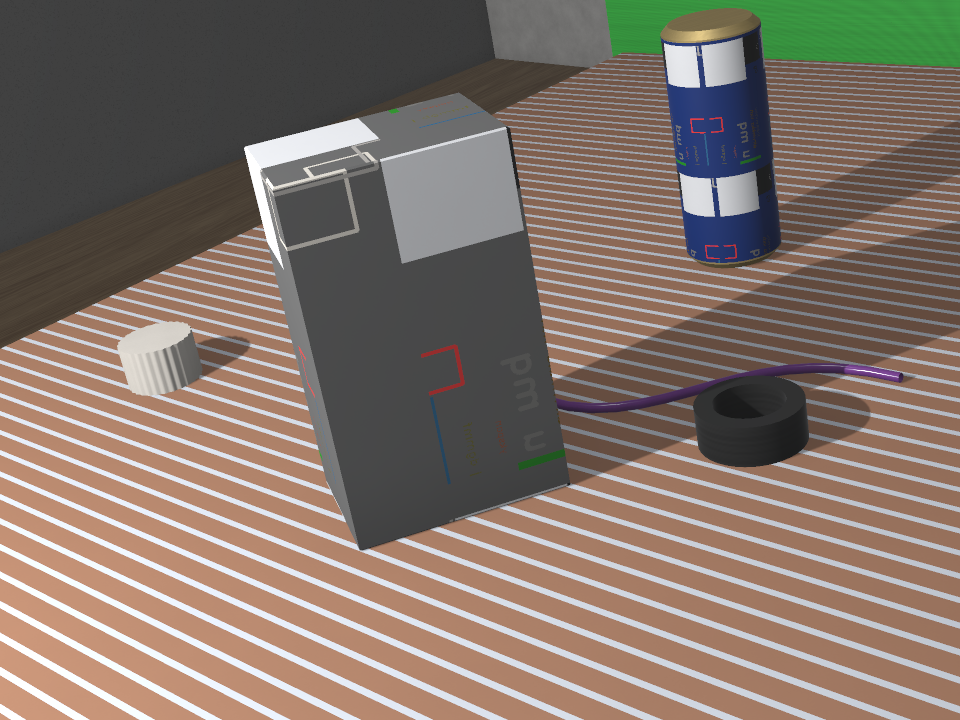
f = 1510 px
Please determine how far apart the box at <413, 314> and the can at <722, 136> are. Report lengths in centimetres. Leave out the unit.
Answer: 27
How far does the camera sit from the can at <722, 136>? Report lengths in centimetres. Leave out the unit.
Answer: 80
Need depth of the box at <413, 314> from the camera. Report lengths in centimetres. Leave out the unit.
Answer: 60
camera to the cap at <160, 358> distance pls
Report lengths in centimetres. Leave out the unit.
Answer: 81
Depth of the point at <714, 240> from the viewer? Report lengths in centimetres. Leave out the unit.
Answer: 83
